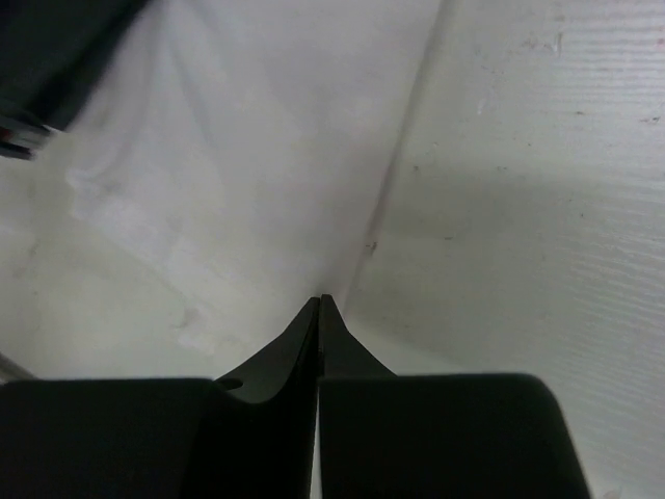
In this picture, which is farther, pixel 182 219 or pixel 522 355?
pixel 182 219

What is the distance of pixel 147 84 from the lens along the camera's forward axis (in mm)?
205

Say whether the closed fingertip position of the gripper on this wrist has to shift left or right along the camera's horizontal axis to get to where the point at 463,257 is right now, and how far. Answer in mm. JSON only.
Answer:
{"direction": "right", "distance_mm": 51}

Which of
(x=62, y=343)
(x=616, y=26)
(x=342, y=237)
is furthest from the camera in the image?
(x=62, y=343)

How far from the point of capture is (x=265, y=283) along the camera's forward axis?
0.193 m

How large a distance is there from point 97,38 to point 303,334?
0.156 m

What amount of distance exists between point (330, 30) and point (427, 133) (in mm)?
55

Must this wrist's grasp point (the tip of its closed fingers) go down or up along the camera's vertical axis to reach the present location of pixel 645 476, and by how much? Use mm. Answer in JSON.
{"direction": "down", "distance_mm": 54}

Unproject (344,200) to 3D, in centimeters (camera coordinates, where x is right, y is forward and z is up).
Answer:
(0.4, 16.4, 2.1)

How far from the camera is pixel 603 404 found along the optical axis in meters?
0.134

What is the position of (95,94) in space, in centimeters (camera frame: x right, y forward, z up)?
(-13.4, 22.6, 8.9)

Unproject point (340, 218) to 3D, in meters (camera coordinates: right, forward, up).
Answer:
(0.002, 0.167, 0.014)

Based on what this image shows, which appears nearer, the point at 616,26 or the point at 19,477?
the point at 19,477

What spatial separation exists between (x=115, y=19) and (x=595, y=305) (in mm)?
214

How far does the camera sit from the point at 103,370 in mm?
283

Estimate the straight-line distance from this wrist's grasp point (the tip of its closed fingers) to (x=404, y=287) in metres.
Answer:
0.035

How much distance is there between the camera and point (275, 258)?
0.187 meters

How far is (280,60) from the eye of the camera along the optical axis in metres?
0.166

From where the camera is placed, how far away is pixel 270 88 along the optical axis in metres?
0.170

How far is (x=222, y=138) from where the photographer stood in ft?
0.617

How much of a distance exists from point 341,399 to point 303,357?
0.062 m

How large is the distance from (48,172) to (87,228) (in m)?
0.050

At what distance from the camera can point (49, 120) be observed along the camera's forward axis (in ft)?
0.571

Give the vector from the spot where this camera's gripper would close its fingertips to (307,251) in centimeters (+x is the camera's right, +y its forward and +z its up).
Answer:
(-0.7, 2.9, 2.0)

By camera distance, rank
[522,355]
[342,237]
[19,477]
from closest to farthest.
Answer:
[19,477]
[522,355]
[342,237]

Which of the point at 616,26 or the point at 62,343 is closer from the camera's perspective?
the point at 616,26
